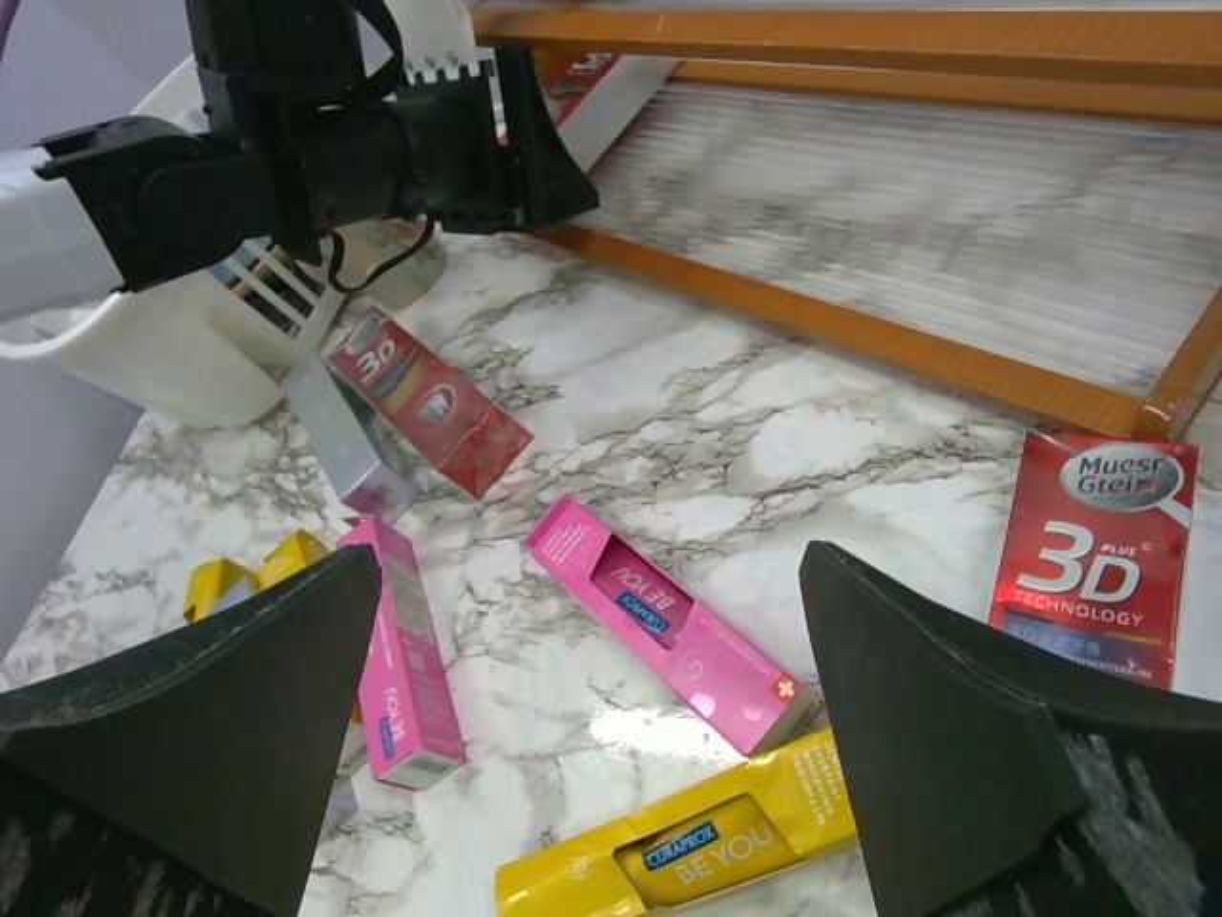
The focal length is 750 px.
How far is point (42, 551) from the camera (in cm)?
73.4
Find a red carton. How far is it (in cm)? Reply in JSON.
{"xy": [1100, 516], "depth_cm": 26.7}
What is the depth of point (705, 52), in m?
0.328
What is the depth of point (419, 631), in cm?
42.7
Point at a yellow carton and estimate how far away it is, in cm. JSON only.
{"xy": [774, 812], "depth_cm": 27.4}
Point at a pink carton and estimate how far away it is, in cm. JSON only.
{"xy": [749, 698], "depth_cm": 30.1}
